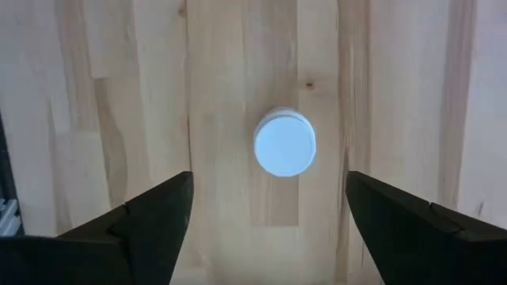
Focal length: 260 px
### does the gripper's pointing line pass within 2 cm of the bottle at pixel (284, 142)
Yes.

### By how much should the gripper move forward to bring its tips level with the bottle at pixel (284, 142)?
1.6 in from the fingertips.

